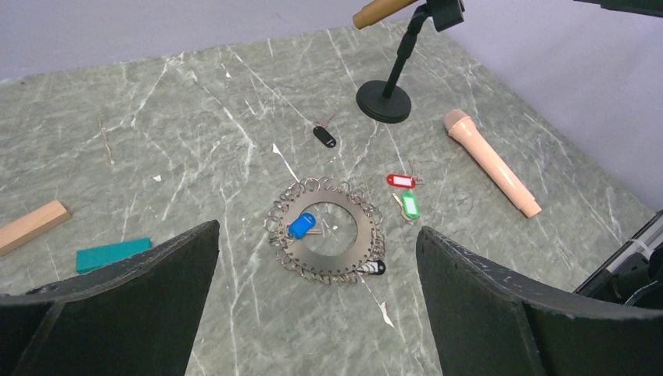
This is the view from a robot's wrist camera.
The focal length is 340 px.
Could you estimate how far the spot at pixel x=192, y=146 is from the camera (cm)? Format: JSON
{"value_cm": 51.7}

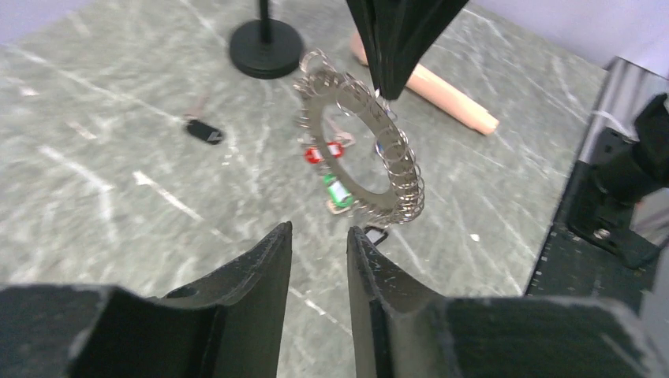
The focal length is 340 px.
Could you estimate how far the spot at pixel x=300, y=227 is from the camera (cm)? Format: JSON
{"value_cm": 37.7}

